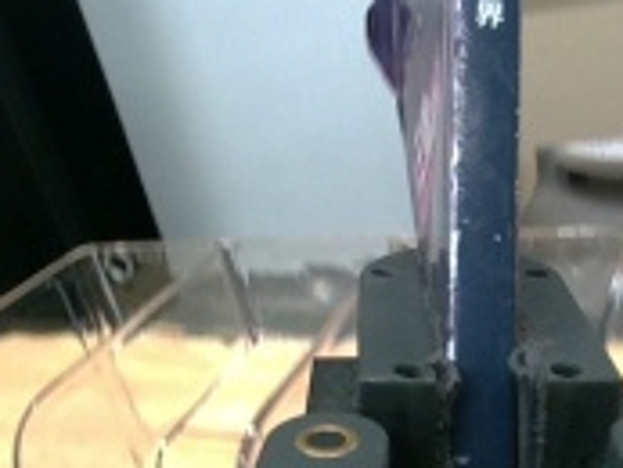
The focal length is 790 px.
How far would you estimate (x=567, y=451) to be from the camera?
7.7 cm

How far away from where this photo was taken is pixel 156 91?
180.9cm

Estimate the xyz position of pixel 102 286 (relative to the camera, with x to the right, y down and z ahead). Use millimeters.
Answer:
(-90, 23, 351)

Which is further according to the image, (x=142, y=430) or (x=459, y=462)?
(x=142, y=430)

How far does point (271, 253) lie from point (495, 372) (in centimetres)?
23.0

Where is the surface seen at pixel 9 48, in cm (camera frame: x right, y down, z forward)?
(-56.8, -35.0, 155.4)

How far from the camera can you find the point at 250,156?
1.799 m

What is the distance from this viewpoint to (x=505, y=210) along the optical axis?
0.281ft

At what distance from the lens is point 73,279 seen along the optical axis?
1.145 ft

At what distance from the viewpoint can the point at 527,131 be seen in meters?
1.462

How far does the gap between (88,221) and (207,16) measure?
49.9 centimetres

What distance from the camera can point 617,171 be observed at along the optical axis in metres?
1.859

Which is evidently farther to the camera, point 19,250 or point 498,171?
point 19,250

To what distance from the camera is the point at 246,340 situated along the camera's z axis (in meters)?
0.330

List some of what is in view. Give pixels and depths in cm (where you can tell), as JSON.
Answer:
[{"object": "book", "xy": [484, 196], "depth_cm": 8.6}, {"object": "rack", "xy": [70, 376]}]

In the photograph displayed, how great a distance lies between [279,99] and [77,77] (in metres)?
0.409

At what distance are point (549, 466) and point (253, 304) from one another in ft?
0.814

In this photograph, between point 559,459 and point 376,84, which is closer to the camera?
point 559,459
